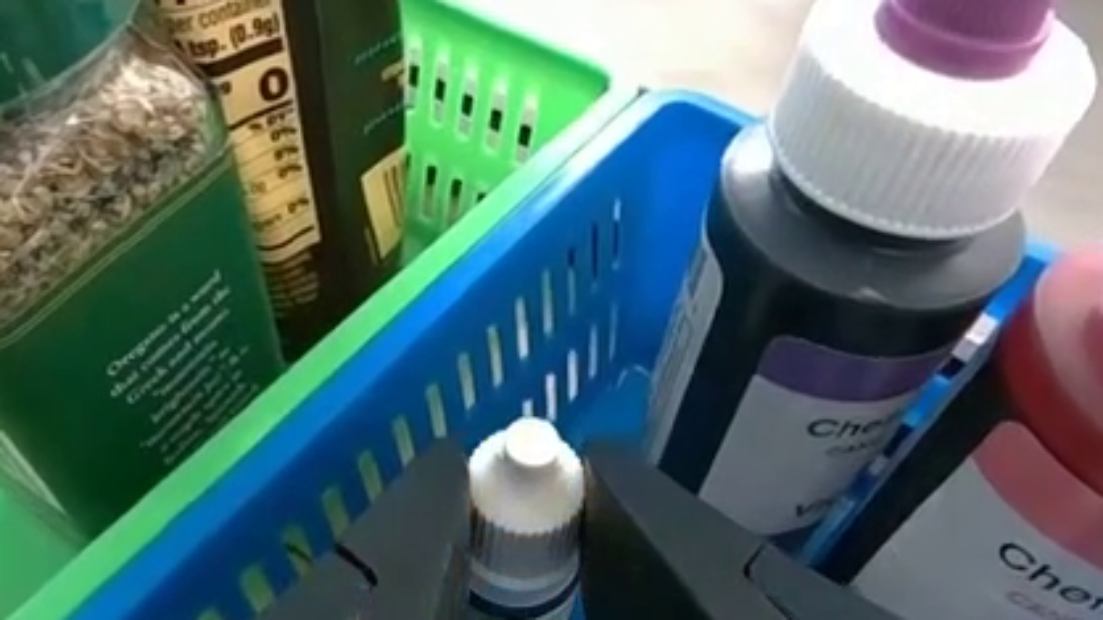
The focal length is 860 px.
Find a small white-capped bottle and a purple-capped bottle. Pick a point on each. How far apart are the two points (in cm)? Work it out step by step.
Small white-capped bottle: pixel (523, 465), depth: about 9.5 cm
Purple-capped bottle: pixel (864, 228), depth: about 9.0 cm
Gap across the image: about 4.4 cm
Depth gap = 9.5 - 9.0 = 0.5 cm
Straight-line distance = sqrt(gap across the image^2 + depth gap^2) = sqrt(4.4^2 + 0.5^2) = 4.4 cm
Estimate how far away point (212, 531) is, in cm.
9.6
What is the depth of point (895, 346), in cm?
9.4
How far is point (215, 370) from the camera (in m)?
0.125
